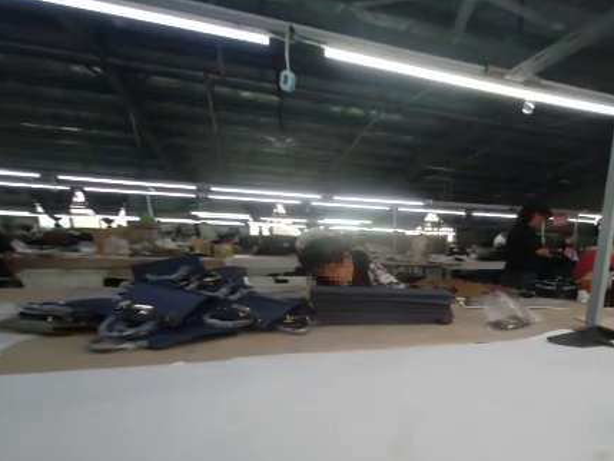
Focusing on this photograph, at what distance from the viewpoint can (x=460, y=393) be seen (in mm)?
642

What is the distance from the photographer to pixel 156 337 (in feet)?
3.728

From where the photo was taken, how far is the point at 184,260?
59.90 inches

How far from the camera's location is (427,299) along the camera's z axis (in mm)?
1429

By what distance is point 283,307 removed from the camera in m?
1.369

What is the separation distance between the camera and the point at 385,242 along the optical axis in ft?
20.421

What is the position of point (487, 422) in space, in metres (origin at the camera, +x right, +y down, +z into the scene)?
(0.236, 0.344, 0.524)

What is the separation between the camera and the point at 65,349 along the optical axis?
3.663 feet

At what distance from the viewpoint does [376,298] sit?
4.768 feet

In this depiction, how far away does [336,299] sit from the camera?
1.475 m
